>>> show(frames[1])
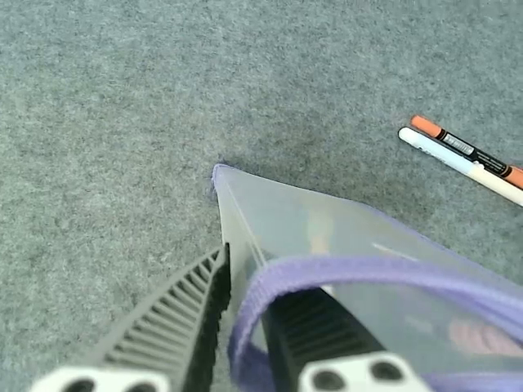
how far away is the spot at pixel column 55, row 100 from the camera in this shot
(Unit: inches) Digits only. 11.2
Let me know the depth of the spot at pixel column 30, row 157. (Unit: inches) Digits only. 10.7
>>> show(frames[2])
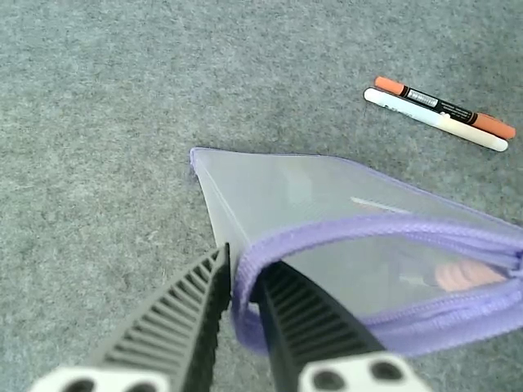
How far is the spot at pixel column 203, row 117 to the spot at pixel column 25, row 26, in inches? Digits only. 6.6
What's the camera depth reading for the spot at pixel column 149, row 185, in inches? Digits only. 11.6
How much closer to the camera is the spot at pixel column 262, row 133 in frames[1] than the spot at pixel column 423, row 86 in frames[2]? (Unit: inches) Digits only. 1.9
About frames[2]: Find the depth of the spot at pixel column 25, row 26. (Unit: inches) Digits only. 12.2
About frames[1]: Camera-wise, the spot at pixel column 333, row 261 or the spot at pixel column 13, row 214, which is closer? spot at pixel column 333, row 261
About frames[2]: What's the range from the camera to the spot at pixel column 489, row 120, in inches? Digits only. 13.7
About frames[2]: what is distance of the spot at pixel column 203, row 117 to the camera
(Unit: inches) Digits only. 12.4
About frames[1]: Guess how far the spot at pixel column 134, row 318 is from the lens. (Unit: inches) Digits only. 3.8
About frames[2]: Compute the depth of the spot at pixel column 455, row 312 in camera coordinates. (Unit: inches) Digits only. 5.8
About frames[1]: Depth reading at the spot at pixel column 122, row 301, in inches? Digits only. 10.5
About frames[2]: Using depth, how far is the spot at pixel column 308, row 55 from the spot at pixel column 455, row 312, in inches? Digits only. 10.5
